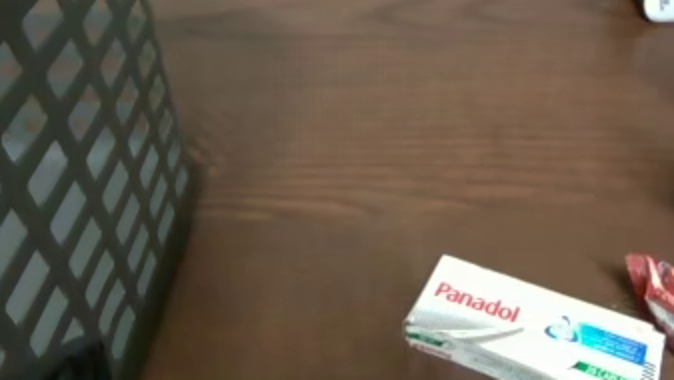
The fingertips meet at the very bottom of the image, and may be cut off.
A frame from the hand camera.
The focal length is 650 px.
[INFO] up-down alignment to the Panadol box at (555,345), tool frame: Down: 17 centimetres
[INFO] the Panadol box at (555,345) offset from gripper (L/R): Right: 7 centimetres
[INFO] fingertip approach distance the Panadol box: 18 centimetres
